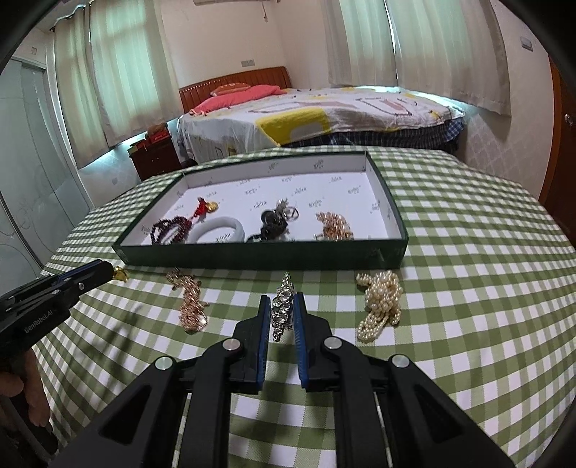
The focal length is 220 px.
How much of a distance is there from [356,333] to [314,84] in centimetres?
272.0

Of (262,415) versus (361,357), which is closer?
(361,357)

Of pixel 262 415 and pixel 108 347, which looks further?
pixel 108 347

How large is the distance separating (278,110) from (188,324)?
2.214ft

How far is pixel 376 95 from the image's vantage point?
96.3 centimetres

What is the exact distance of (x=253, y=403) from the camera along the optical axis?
0.115m

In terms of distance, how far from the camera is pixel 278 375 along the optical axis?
129mm

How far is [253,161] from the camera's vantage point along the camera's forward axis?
347 mm

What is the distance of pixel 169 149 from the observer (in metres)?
1.837

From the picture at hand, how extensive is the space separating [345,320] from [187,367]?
0.386 ft

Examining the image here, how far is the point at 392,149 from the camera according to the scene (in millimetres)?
449

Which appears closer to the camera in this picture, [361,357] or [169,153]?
[361,357]

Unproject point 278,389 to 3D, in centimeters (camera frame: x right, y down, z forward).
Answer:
(-0.1, 9.1, 12.1)

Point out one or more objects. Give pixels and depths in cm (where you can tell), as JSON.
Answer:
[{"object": "silver rhinestone brooch", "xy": [283, 311], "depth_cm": 12.3}, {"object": "pearl necklace", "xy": [382, 302]}]

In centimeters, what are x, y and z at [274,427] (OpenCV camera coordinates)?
(-0.3, 10.9, 10.1)

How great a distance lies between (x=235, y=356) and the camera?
0.228ft

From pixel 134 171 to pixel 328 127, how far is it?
2.392 m

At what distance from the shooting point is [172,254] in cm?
20.9
